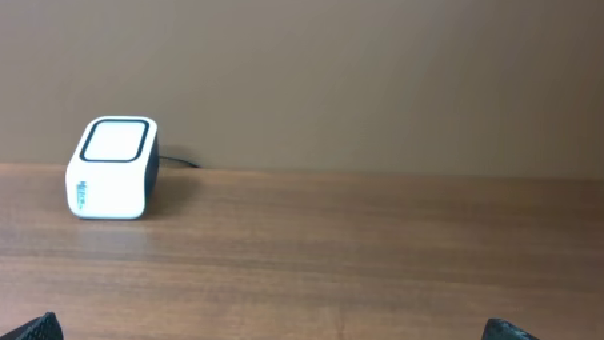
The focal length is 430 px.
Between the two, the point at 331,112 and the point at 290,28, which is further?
the point at 331,112

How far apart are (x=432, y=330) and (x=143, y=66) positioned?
477mm

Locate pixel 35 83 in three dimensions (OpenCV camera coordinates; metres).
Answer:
(-0.372, -0.121, 0.577)

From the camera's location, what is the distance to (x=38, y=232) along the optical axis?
452 millimetres

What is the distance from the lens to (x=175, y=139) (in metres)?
0.622

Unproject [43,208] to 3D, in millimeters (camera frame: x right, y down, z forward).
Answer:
(-314, 47, 500)

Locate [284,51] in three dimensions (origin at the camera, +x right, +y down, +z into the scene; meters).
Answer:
(-0.024, -0.159, 0.583)

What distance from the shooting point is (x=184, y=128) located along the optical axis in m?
0.617

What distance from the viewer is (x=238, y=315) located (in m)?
0.361

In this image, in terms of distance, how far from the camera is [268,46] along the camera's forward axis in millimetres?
579

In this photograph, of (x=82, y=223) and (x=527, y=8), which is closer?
(x=82, y=223)

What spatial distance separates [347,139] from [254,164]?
0.466ft

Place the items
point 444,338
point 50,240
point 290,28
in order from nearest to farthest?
point 444,338 → point 50,240 → point 290,28

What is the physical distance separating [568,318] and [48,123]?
0.665 metres

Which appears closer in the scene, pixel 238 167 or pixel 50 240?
pixel 50 240

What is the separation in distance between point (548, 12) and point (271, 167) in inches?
16.59

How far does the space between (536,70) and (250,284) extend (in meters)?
0.490

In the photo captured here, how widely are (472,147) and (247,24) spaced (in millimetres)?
368

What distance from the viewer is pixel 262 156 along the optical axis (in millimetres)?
641

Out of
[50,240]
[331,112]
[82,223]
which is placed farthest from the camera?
[331,112]

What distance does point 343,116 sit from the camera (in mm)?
624

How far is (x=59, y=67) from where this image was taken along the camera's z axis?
57.1 cm

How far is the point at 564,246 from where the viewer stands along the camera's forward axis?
0.500 m
